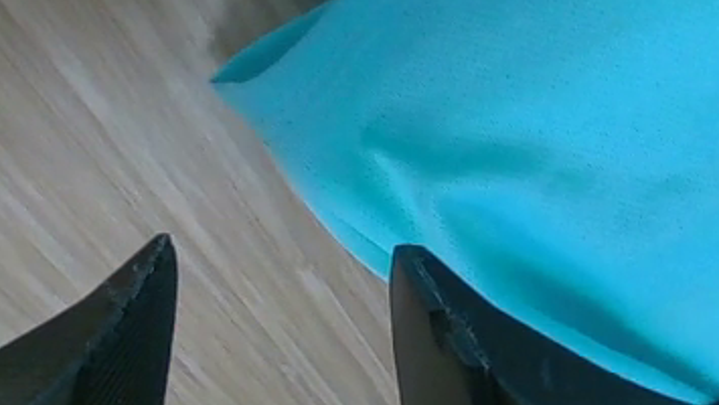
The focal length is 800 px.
From the wrist camera, does the fabric at [638, 79] show up left or right of the gripper?
=> Right.
how far do the fingers have to go forward to get to the fabric at [638, 79]
=> About 4.7 cm.
